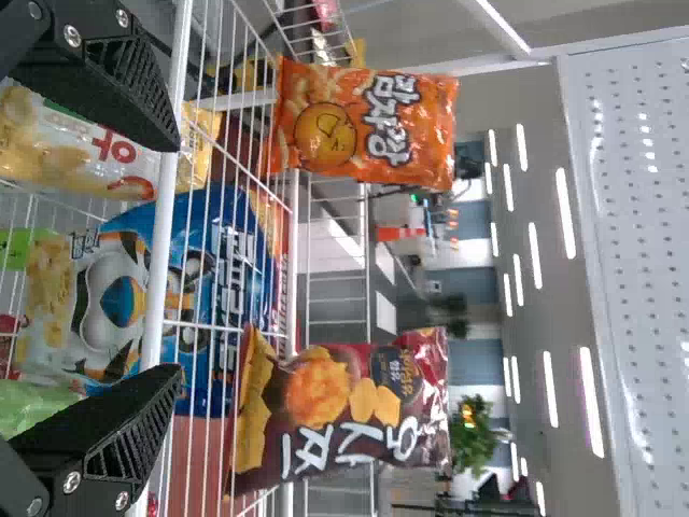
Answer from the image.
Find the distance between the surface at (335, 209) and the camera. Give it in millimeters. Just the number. 1507
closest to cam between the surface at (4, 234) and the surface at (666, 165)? surface at (666, 165)
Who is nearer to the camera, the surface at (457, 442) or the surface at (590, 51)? surface at (590, 51)
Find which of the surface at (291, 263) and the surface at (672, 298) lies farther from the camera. surface at (291, 263)
